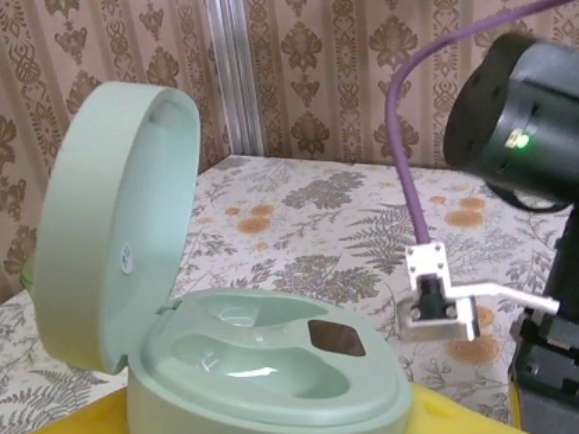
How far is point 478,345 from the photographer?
1.381 feet

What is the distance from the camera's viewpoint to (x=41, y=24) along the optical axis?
57.5cm

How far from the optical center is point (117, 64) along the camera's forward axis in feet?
2.23

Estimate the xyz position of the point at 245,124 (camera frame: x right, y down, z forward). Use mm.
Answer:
(-73, -153, 897)

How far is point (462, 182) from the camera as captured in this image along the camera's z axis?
69.3 cm

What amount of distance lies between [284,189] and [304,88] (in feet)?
0.65

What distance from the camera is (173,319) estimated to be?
89mm

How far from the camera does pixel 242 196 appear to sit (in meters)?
0.73

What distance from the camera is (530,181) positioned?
0.25m

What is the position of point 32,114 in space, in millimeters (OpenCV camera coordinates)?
(-281, -112, 578)

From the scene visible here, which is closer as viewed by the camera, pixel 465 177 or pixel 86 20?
pixel 86 20

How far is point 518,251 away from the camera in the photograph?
1.758 feet

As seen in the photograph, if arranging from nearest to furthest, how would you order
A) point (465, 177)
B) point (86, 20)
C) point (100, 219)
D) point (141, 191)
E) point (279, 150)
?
point (100, 219)
point (141, 191)
point (86, 20)
point (465, 177)
point (279, 150)

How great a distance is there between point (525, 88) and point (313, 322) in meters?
0.19

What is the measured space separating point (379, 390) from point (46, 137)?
1.987ft

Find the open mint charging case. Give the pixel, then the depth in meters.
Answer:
(258, 405), 0.068 meters

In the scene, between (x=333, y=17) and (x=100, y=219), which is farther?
(x=333, y=17)

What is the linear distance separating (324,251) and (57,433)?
50.5cm
